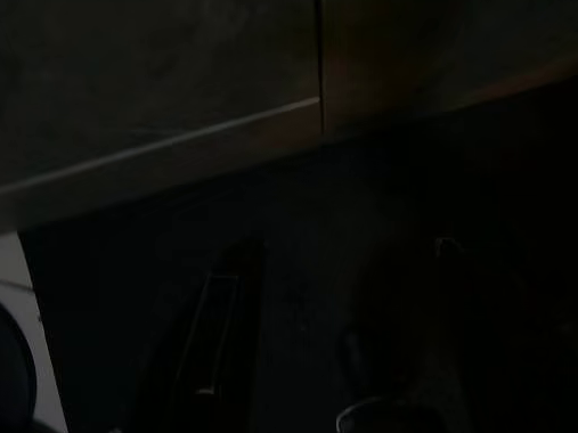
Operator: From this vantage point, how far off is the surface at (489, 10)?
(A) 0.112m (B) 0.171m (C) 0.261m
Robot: (C) 0.261m
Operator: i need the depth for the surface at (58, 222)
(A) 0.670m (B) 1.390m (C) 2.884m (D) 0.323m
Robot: (A) 0.670m
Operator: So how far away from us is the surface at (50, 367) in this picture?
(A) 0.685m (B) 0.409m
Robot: (A) 0.685m
